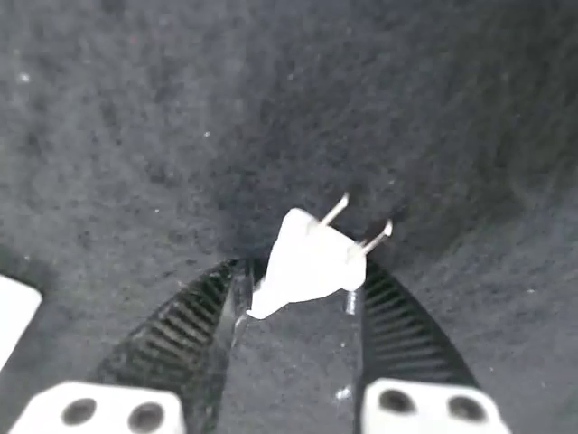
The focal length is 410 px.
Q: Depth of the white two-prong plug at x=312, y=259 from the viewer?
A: 4.4 in
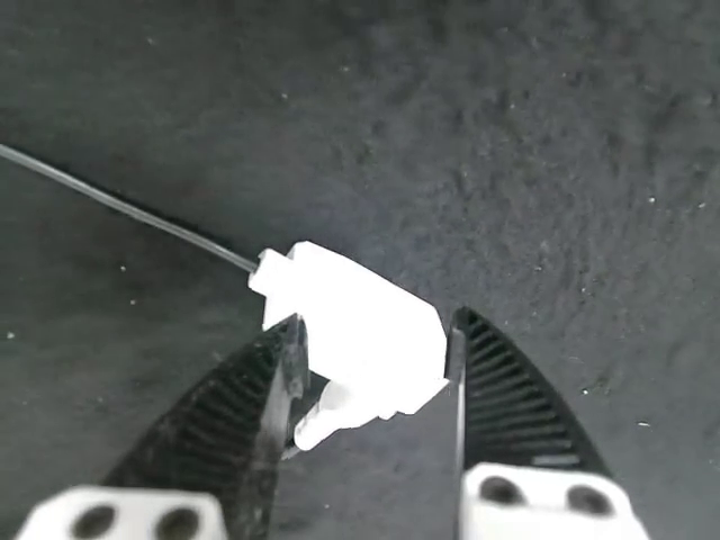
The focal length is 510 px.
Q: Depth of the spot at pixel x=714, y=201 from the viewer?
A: 6.1 in
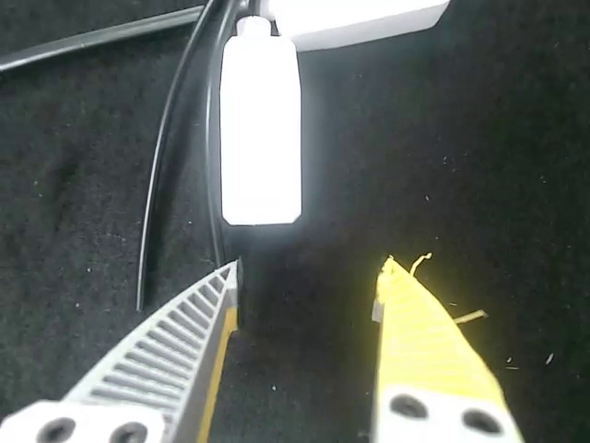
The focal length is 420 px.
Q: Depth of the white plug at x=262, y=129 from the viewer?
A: 4.3 in
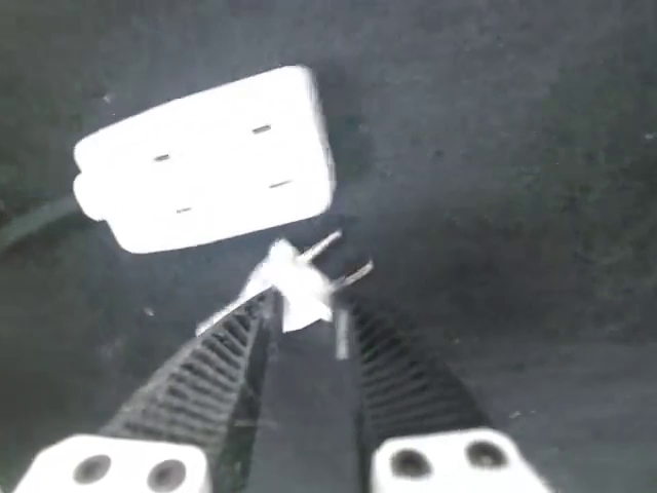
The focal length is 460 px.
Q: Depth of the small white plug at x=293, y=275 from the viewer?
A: 4.7 in
